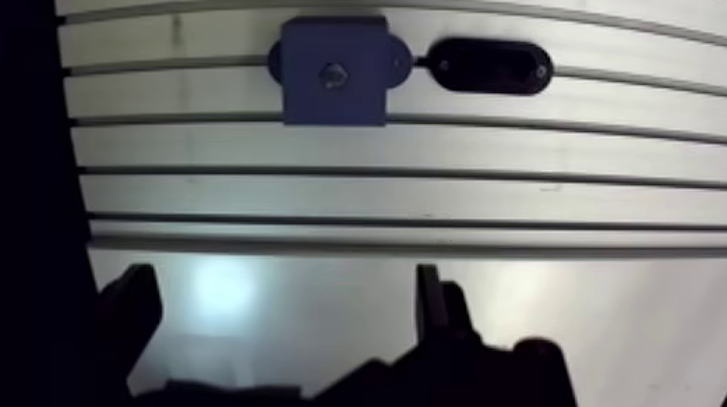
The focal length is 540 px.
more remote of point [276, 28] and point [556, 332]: Point [556, 332].
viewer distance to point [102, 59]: 433 mm.
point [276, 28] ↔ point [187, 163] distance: 150 mm.
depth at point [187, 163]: 475 mm.
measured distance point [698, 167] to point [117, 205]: 585 mm.
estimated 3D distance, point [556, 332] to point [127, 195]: 465 mm.
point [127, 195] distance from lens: 490 mm.
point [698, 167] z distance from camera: 464 mm.
